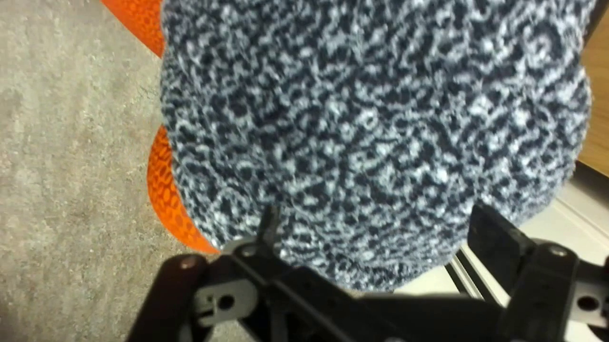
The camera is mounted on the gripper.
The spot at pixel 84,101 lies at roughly 47.7 in from the camera.
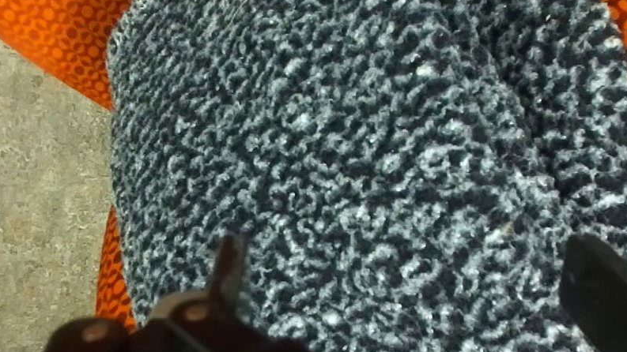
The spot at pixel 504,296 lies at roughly 10.2 in from the camera.
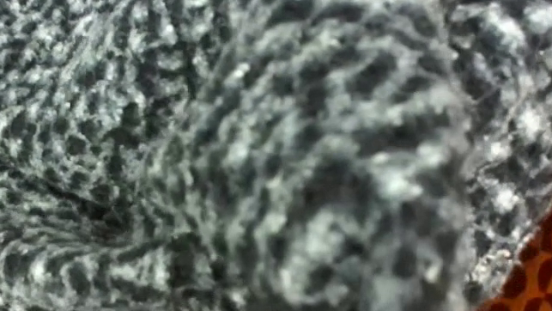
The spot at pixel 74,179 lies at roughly 8.7 in from the camera.
